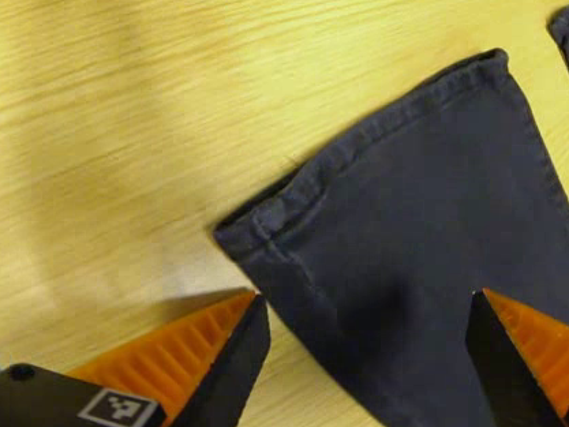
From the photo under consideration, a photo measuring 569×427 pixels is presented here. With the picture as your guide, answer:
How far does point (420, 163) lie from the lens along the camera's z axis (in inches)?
7.47

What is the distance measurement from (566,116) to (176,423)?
293 millimetres

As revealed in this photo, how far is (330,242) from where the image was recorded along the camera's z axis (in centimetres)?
17.2

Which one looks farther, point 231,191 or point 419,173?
point 419,173

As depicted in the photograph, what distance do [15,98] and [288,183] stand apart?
4.35 inches

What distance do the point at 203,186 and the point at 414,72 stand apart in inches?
4.69

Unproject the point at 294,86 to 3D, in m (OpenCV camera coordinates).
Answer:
(0.003, -0.059, 0.173)

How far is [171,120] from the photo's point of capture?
15.5 cm

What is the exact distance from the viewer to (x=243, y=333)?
13.1 centimetres

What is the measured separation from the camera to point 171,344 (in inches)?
4.70

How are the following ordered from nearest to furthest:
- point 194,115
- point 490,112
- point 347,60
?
point 194,115 → point 347,60 → point 490,112

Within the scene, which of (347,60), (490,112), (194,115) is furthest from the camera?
(490,112)

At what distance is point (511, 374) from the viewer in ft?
0.343

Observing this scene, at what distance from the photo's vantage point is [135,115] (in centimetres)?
15.0

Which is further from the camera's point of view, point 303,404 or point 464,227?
point 464,227

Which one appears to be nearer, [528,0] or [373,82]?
[373,82]

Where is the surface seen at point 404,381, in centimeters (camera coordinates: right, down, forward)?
(4.9, 8.9, 18.1)

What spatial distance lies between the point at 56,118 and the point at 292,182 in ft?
0.305

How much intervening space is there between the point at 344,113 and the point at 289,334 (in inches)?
4.20

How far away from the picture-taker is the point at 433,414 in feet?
0.610

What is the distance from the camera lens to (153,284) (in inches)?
5.95

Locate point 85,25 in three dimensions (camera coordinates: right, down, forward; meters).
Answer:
(-0.081, -0.076, 0.142)
